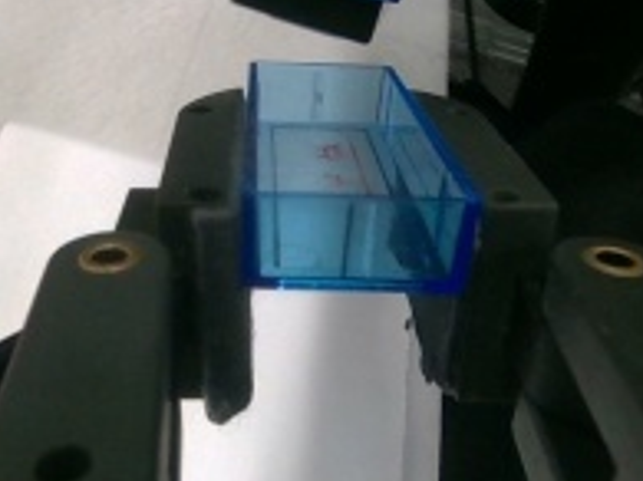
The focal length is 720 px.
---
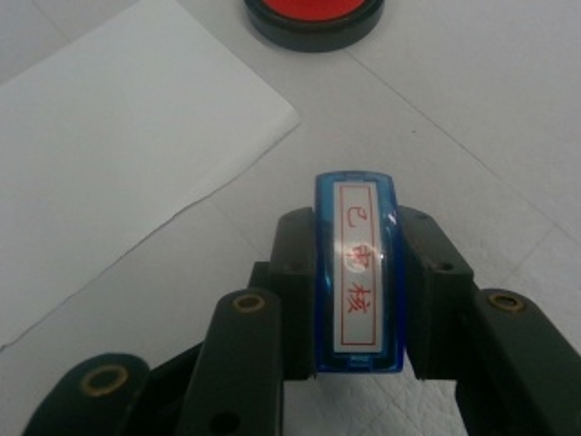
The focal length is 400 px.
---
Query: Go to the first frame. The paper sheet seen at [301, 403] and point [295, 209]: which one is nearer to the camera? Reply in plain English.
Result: Of the paper sheet seen at [301, 403] and point [295, 209], the one in front from the camera's view is point [295, 209].
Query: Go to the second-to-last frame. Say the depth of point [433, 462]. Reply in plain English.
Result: The picture puts point [433, 462] at a depth of 217 mm.
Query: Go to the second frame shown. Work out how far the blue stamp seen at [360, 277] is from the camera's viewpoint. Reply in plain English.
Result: The depth of the blue stamp seen at [360, 277] is 82 mm.
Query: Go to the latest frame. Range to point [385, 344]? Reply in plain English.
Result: Point [385, 344] appears at a camera distance of 81 mm.
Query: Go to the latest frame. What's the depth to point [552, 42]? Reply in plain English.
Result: The z-distance from the camera to point [552, 42] is 175 mm.
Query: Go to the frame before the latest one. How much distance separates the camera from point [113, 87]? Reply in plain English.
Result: In camera coordinates, point [113, 87] has a depth of 262 mm.
